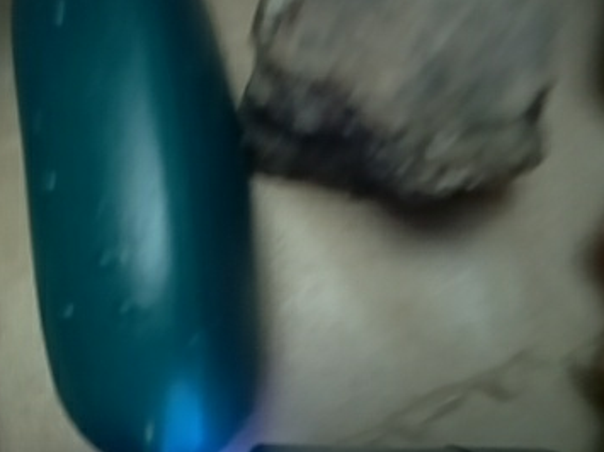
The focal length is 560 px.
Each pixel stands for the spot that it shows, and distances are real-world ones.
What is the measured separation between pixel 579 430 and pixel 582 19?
0.200 ft

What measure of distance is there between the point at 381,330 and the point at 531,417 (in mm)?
22

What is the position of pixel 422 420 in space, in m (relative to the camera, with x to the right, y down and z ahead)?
(0.016, 0.025, 0.073)

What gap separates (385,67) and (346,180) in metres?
0.022

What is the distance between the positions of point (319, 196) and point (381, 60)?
0.081 feet

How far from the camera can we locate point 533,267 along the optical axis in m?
0.081

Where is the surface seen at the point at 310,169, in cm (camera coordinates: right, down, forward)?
(0.1, -0.8, 7.8)

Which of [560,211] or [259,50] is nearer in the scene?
[259,50]

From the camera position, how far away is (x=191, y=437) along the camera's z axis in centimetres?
5.0

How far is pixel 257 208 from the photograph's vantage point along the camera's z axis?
0.079 metres

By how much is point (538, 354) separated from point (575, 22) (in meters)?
0.051

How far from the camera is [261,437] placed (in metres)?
0.070

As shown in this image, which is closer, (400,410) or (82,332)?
(82,332)

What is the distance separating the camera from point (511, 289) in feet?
0.263

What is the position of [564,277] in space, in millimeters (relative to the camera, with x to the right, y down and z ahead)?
(35, 7, 82)

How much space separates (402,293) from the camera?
0.078 meters

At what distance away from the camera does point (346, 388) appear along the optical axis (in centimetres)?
7.3

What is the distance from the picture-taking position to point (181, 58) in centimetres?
6.2

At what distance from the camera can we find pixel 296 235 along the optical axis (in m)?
0.079

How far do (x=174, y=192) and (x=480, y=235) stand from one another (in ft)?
0.148
